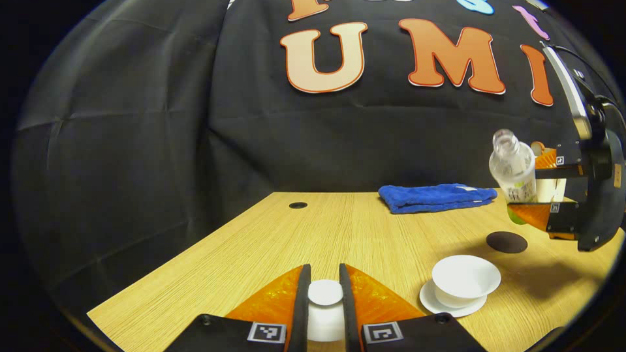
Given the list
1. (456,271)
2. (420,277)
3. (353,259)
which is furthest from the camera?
(353,259)

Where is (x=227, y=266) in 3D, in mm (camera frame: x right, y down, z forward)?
(-144, 169, 297)

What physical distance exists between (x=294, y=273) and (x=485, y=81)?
2.616ft

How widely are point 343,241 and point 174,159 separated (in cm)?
54.5

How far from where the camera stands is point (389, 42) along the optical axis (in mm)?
521

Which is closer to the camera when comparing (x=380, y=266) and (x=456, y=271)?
(x=456, y=271)

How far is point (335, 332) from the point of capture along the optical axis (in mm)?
76

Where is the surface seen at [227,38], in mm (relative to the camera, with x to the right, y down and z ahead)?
(-360, -644, 625)

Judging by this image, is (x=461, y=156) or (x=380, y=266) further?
(x=461, y=156)

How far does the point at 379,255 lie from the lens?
324 millimetres

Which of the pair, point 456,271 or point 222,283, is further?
point 222,283

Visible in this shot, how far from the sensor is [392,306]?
0.279 feet

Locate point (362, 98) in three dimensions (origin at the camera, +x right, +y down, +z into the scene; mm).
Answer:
(155, -282, 608)

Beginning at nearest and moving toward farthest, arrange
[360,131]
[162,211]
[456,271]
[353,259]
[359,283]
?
[359,283] → [456,271] → [353,259] → [162,211] → [360,131]

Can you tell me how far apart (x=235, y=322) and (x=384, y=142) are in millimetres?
661

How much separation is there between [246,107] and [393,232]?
26.02 inches

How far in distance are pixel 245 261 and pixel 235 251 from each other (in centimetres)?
4.2

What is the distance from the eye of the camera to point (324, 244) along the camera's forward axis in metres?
0.382

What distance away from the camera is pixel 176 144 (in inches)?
21.21

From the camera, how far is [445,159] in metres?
0.598

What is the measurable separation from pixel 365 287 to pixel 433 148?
2.095 ft

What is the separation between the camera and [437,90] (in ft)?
1.754

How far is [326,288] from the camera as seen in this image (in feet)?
0.364
